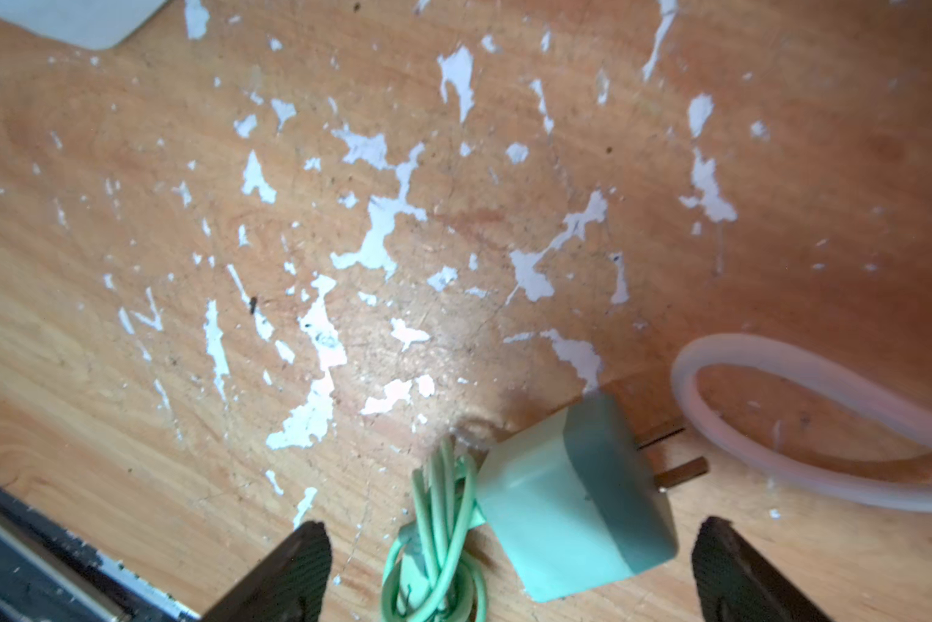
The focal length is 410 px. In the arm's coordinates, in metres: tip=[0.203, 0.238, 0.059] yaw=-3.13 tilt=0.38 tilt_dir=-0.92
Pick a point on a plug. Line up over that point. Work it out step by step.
Plug: pixel (572, 501)
Where the gripper would land: (524, 489)
Gap right in the image: about 0.014 m
Gap up in the image: about -0.002 m
Image right, in the arm's axes = (cos(yaw), sin(yaw)) = (cos(-3.13), sin(-3.13)) = (-1.000, -0.012)
Image up, in the arm's axes = (-sin(yaw), cos(yaw)) = (0.012, -1.000)
Move = gap right * image right + gap up * image up = 0.014 * (-1.000, -0.012) + (-0.002) * (0.012, -1.000) = (-0.014, 0.002) m
Target = tip + move = (0.203, 0.238) + (-0.014, 0.002) = (0.189, 0.240) m
Length of the move = sqrt((-0.014)^2 + 0.002^2) = 0.014 m
Lined up to begin with (within 0.02 m)? 0.014 < 0.02, so yes
